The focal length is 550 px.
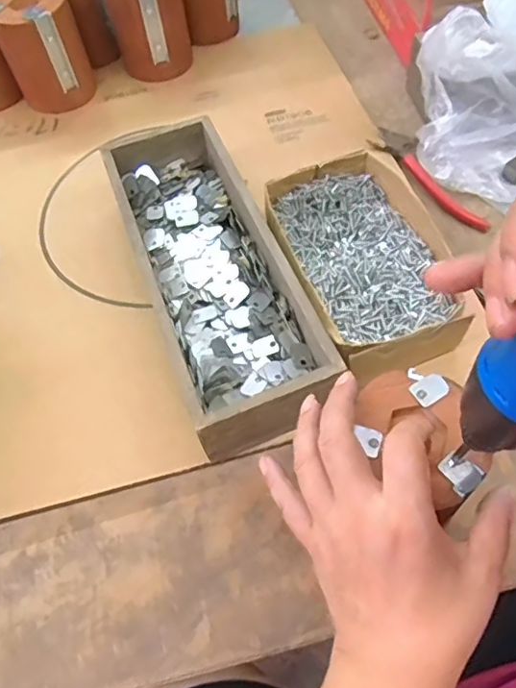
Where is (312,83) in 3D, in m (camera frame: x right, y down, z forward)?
(0.061, -0.288, 0.595)

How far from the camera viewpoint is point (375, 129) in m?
0.538

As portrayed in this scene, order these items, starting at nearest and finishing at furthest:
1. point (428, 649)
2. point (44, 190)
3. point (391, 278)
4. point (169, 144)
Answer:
1. point (428, 649)
2. point (391, 278)
3. point (169, 144)
4. point (44, 190)

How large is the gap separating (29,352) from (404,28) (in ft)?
1.704

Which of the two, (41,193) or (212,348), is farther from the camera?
(41,193)

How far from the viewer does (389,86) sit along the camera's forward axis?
1.936 ft

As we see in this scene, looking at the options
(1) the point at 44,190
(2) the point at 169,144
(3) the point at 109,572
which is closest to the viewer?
(3) the point at 109,572

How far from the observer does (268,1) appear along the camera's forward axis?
678 mm

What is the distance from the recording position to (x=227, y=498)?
1.258 ft

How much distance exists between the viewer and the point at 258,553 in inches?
14.32

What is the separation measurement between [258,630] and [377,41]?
2.048ft

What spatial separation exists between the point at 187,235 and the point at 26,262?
14.8cm

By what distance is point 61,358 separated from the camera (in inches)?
17.31

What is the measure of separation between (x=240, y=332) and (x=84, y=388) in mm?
129

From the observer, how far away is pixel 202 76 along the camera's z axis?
2.005 feet

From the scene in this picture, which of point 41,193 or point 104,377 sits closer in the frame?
point 104,377

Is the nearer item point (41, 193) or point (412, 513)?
point (412, 513)

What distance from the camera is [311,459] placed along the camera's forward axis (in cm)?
27.9

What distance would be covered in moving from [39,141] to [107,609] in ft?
1.490

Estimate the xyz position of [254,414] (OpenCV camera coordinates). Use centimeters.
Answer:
(-0.2, 4.3, 34.2)

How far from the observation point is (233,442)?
36.0 cm

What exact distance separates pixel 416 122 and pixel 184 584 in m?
0.480

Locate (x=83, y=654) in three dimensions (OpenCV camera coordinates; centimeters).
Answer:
(-10.5, 18.6, 34.1)
